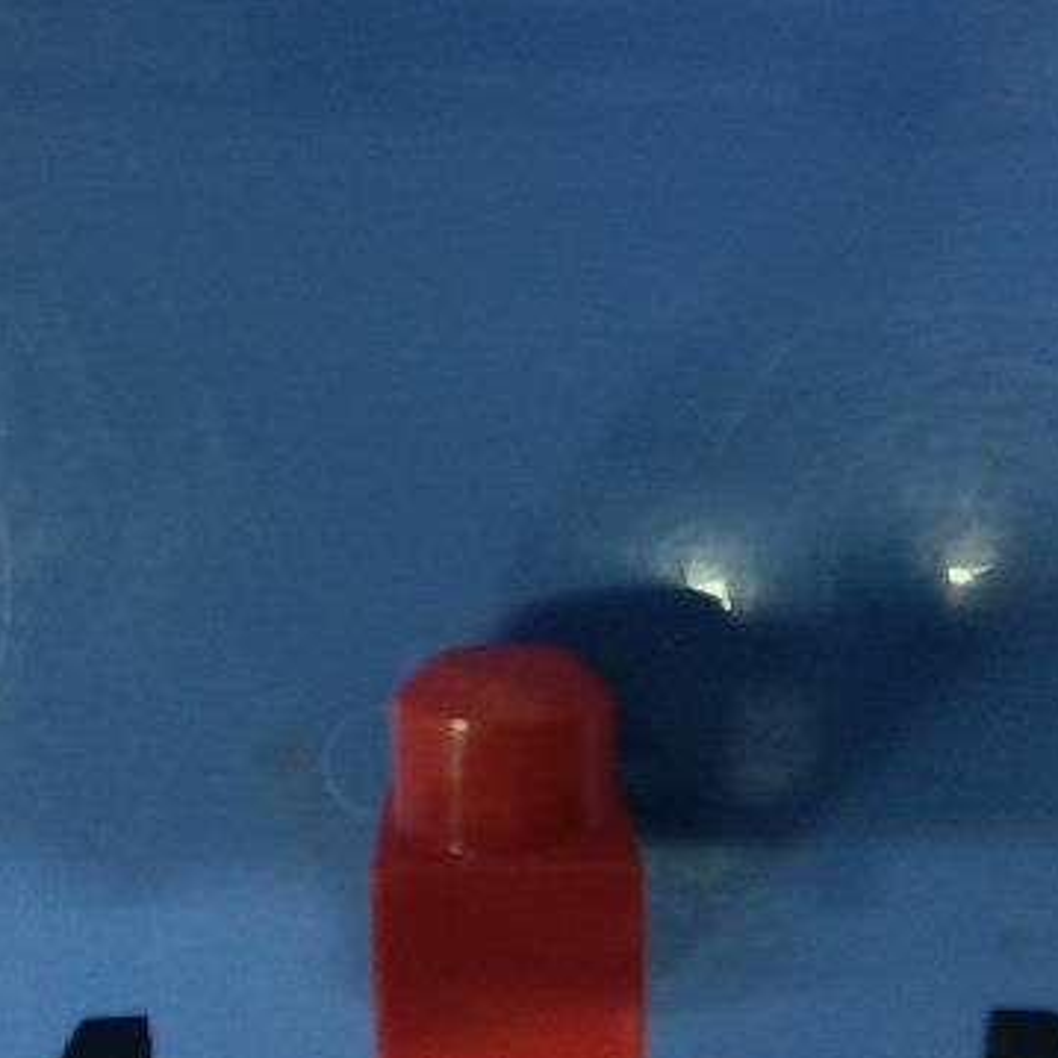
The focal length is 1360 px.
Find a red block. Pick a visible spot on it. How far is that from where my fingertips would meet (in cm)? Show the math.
Where the fingertips would meet: at (575, 1032), depth: about 16.0 cm
Red block: at (505, 873), depth: about 15.1 cm
Forward = object depth - fingertip depth = 15.1 - 16.0 = -0.9 cm
Right of the fingertips: about -0.8 cm
Down from the fingertips: about -2.1 cm
Total distance = sqrt(forward^2 + right^2 + down^2) = sqrt((-0.9)^2 + (-0.8)^2 + (-2.1)^2) = 2.4 cm
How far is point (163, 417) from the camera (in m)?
0.18
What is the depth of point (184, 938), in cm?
18.9
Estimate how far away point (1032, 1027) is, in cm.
13.9
